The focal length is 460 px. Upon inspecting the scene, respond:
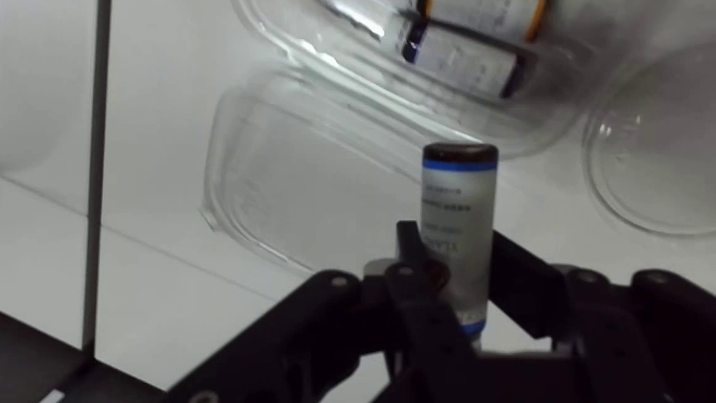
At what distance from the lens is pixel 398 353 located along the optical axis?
105 millimetres

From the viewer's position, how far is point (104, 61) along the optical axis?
330 mm

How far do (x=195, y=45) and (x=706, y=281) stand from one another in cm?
36.0

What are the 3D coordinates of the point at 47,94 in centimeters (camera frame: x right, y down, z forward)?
(-23.8, -8.2, 35.6)

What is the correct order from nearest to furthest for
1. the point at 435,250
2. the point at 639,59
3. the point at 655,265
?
the point at 435,250 → the point at 639,59 → the point at 655,265

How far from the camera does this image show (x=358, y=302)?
12.1 centimetres

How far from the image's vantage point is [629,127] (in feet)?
0.834

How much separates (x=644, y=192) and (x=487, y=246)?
17.6cm

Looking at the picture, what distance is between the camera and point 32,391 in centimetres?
47.8

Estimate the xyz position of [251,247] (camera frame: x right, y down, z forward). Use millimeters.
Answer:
(-85, 37, 368)

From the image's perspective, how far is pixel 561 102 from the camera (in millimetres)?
259

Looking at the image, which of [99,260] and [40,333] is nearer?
[99,260]

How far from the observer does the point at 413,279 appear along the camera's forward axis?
0.122 meters

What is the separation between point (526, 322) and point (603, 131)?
174 mm

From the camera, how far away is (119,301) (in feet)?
1.440

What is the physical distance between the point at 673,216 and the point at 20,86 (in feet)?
1.538

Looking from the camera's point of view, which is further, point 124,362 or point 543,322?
point 124,362

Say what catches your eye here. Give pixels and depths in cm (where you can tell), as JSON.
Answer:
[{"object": "small bottle", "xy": [459, 211], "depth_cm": 14.1}, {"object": "glass box", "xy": [400, 100]}]
